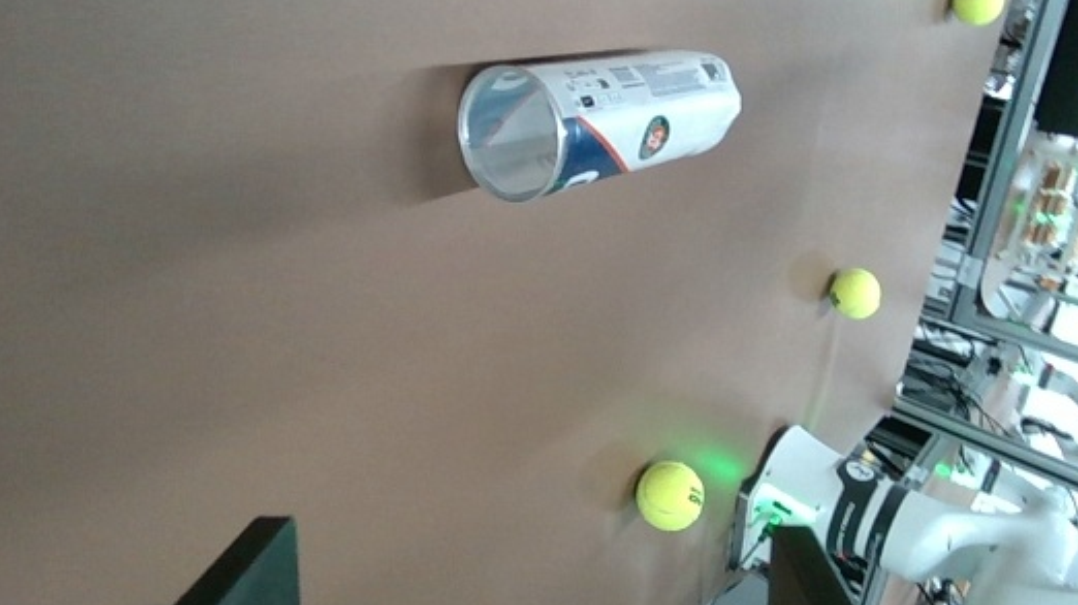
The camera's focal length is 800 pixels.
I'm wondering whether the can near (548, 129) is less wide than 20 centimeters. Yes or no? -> Yes.
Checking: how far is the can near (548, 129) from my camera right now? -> Estimated at 421 millimeters.
